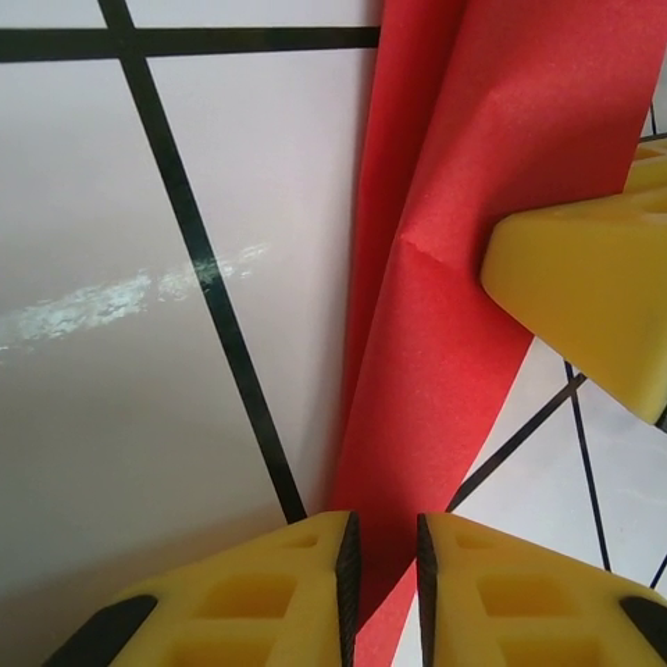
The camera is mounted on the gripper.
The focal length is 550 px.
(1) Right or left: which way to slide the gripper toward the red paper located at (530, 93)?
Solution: right
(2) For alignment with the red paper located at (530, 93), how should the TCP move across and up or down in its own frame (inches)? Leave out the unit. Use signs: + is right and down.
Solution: (1.0, -2.7)
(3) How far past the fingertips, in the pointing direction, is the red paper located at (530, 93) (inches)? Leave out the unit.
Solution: 1.5
